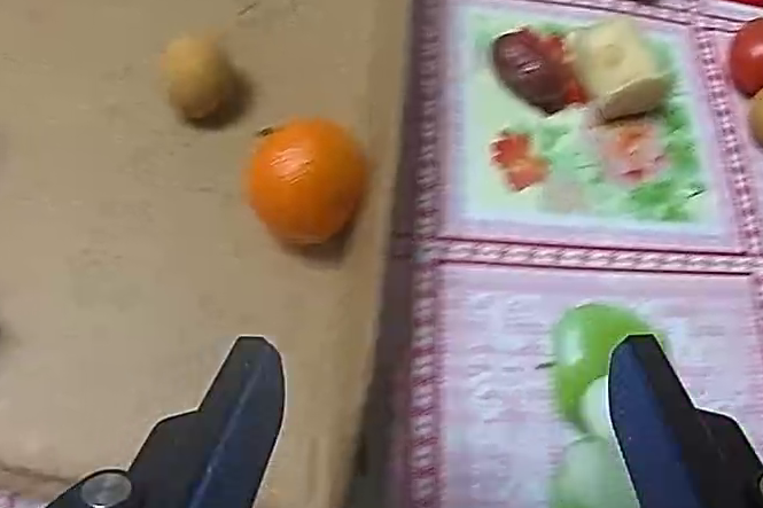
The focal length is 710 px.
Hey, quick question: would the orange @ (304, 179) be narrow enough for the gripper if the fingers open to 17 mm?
No
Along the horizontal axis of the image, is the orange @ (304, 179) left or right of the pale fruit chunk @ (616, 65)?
Left
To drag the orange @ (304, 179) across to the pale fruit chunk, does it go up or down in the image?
Up
